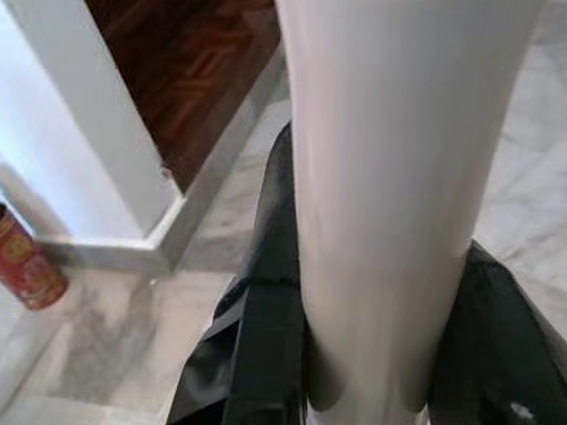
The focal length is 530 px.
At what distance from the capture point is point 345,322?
6.6cm

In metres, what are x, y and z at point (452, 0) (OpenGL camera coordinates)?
(0.019, 0.023, -0.057)

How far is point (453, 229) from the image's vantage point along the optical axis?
0.201ft

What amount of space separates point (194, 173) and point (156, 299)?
288mm

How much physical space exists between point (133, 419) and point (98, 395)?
0.093 metres

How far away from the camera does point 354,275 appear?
6.1cm

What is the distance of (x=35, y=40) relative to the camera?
811 millimetres

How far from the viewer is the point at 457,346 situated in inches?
2.69

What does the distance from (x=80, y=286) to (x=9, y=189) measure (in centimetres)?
24.7

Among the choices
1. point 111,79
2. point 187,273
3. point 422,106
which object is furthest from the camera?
point 187,273

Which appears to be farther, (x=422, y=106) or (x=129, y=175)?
(x=129, y=175)

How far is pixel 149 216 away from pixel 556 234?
2.609 feet

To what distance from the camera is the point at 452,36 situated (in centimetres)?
5.9

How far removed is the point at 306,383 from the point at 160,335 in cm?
101.3

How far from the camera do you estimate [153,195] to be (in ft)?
3.562

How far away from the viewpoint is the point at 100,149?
0.939 meters

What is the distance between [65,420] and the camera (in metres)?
0.945

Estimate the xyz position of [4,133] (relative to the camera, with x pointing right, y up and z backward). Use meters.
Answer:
(-0.490, 0.139, -0.972)

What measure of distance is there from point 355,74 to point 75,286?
122.4 centimetres

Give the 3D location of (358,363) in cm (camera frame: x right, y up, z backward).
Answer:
(1.0, -2.0, -7.1)

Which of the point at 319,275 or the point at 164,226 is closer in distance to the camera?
the point at 319,275

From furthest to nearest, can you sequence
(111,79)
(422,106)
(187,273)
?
(187,273) > (111,79) > (422,106)
